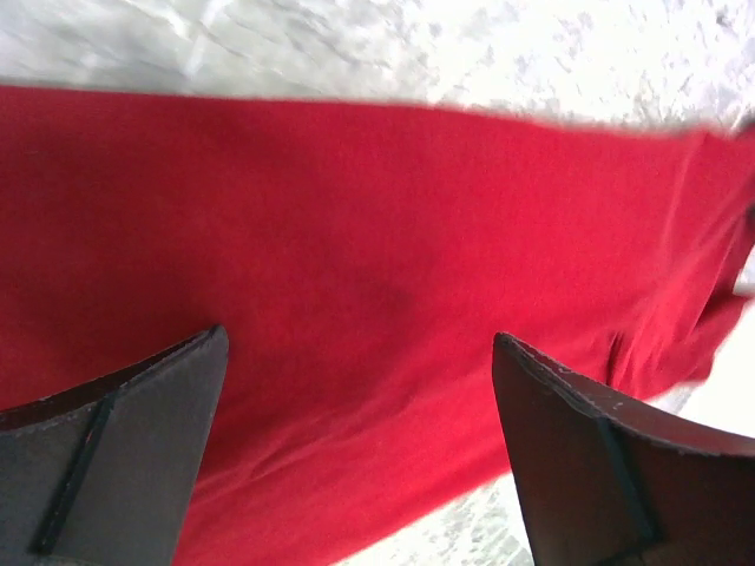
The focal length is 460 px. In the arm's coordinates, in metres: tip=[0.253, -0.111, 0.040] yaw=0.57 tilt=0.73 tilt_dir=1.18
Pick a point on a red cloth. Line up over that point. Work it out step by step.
Red cloth: at (360, 242)
Where the gripper would land: (315, 305)
Gap right in the image ≈ 0.020 m
Gap up in the image ≈ 0.019 m
Image right, in the arm's axes = (cos(yaw), sin(yaw)) = (cos(0.57), sin(0.57)) = (0.842, 0.540)
Image up, in the arm's axes = (-sin(yaw), cos(yaw)) = (-0.540, 0.842)
Move = gap right × image right + gap up × image up = 0.020 × (0.842, 0.540) + 0.019 × (-0.540, 0.842) = (0.007, 0.027) m
Goal = tip + move = (0.253, -0.111) + (0.007, 0.027) = (0.260, -0.084) m
Distance to move = √(0.007² + 0.027²) = 0.028 m
Already lined up (within 0.02 m)? 0.028 ≥ 0.02, so no
